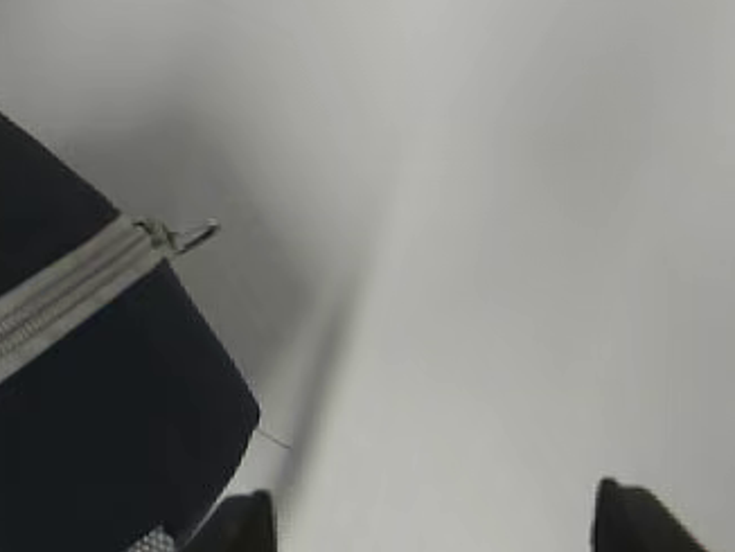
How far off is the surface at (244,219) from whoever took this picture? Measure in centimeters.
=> 45.3 cm
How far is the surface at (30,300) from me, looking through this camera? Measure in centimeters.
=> 29.3 cm
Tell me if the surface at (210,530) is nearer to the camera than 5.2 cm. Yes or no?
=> no
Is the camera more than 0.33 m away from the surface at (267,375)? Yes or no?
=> yes
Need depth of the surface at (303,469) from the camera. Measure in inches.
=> 17.0 in
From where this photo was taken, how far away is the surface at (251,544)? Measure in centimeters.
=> 10.3 cm
